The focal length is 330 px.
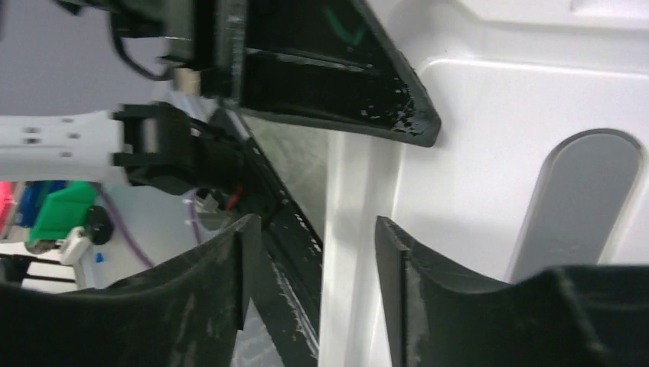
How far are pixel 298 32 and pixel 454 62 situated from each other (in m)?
0.07

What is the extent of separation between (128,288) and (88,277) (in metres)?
0.80

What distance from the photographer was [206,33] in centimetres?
11.5

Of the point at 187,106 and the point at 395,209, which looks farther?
the point at 187,106

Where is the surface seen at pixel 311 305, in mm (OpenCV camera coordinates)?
(-21, 132, 354)

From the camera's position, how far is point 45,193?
69.0 centimetres

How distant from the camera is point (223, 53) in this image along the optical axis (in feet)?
0.37

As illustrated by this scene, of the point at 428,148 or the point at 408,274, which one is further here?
the point at 428,148

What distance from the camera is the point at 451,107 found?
0.464ft

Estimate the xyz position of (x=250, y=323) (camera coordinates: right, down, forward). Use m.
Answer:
(-0.097, 0.172, 0.400)

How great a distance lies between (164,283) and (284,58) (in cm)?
8.3

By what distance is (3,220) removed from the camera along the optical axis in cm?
69.3

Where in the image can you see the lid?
[474, 168]

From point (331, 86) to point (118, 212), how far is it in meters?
0.68

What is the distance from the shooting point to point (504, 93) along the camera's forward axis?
13.8cm

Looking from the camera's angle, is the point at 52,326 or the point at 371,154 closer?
the point at 52,326

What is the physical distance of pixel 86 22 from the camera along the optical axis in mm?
491

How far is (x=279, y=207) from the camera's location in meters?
0.40
